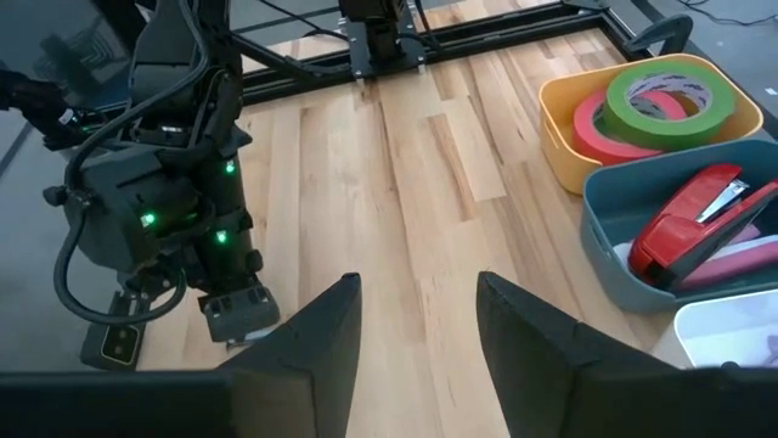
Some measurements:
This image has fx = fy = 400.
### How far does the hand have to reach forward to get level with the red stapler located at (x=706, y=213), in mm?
About 247 millimeters.

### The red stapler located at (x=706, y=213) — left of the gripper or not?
No.

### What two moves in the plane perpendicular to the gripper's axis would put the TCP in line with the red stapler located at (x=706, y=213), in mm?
288 millimeters right, 64 millimeters down.

